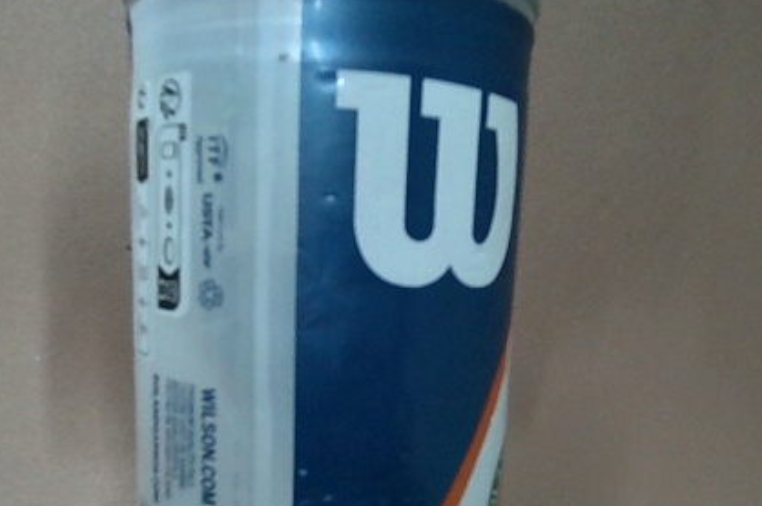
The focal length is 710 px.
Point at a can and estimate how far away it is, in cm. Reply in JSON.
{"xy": [329, 359], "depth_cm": 10.6}
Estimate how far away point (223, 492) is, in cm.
11.2
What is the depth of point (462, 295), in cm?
11.1
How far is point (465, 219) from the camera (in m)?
0.108
